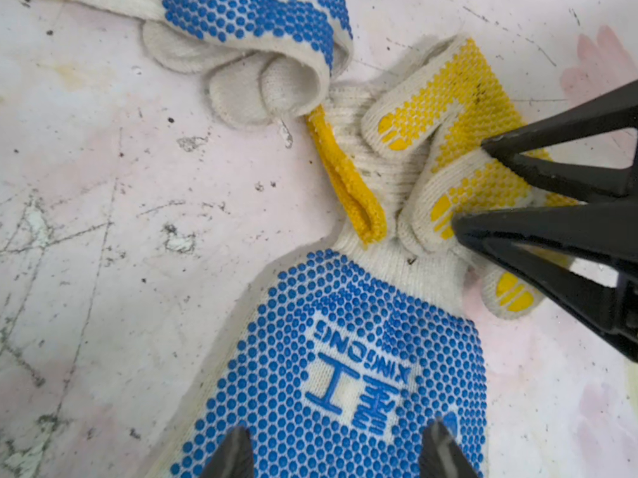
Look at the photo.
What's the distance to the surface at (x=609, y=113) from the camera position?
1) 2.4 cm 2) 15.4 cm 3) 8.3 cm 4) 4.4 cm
2)
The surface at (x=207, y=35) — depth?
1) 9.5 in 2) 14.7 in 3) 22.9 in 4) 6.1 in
4)
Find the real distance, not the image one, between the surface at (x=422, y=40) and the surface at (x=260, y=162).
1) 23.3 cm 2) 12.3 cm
2)
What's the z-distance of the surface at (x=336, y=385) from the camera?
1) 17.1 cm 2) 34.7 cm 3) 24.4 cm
1)
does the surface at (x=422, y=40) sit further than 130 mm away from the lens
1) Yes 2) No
1)
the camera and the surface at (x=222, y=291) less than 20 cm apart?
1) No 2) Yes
2)
